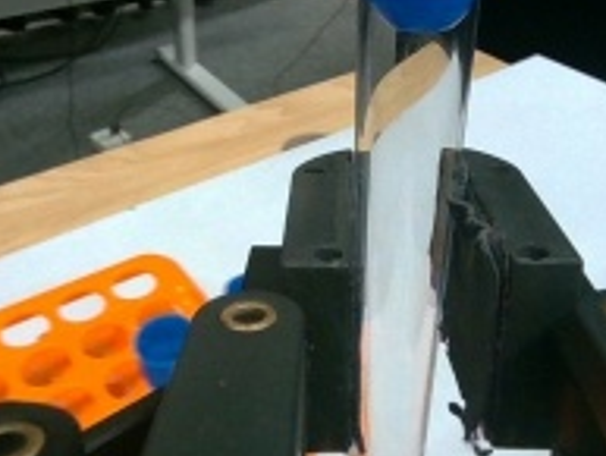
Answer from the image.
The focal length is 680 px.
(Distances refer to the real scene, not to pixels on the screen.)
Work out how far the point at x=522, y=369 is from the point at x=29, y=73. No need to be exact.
199 cm
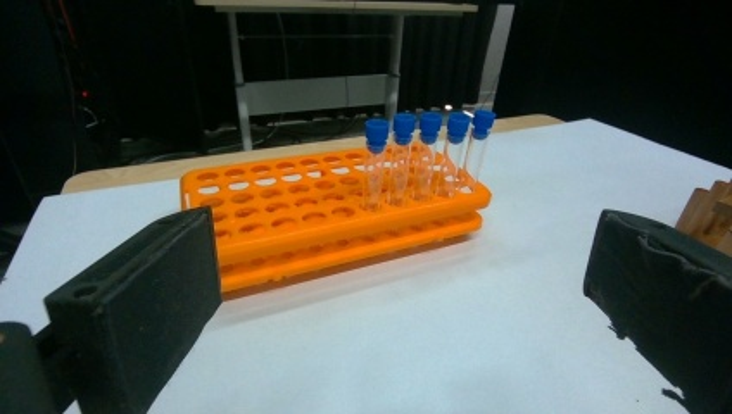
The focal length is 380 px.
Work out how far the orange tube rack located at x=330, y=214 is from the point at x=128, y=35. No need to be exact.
168 cm
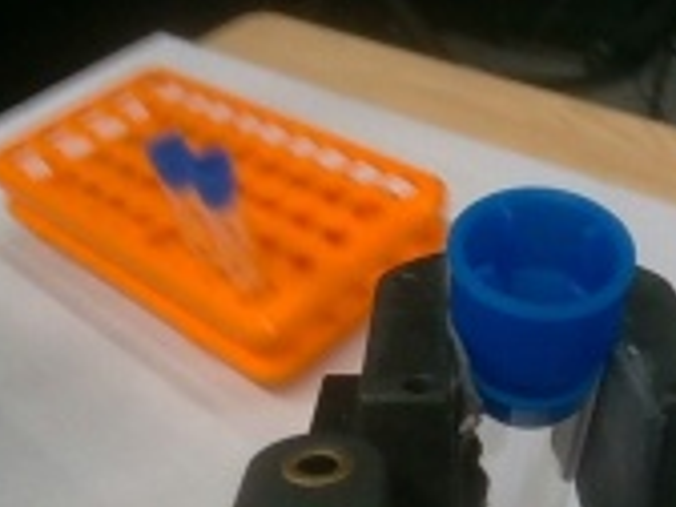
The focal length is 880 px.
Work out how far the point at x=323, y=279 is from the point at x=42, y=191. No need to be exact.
18 cm
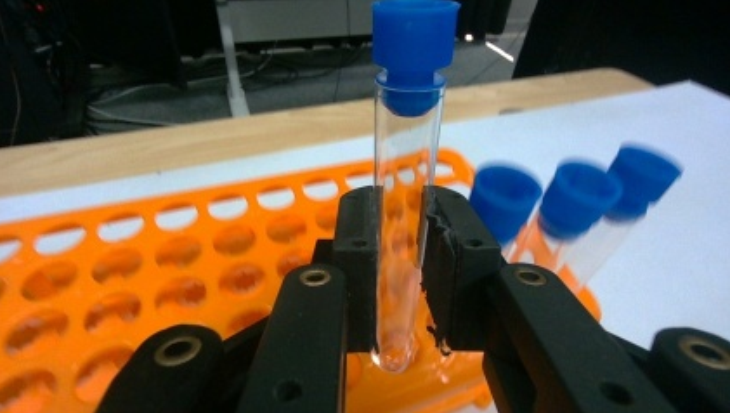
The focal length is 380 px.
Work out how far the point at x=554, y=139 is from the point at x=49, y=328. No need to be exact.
36 cm
